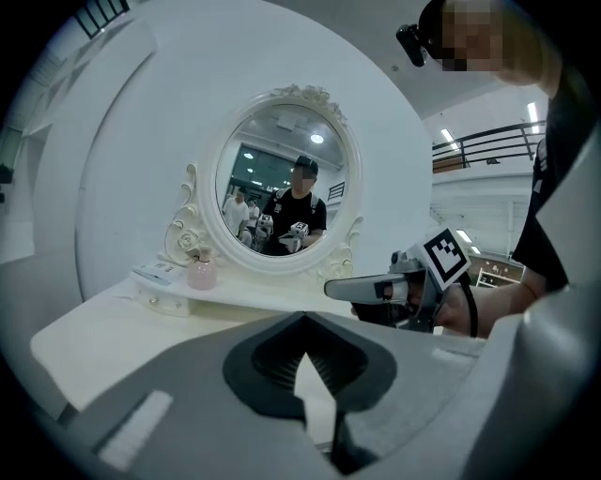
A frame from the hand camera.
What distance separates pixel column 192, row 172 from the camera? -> 0.331 m
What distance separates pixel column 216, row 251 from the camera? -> 0.392 m
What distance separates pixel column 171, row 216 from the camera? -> 0.339 m
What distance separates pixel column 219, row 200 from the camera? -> 0.402 m
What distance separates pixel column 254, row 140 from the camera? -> 0.410 m
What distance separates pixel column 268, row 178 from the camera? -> 0.450 m
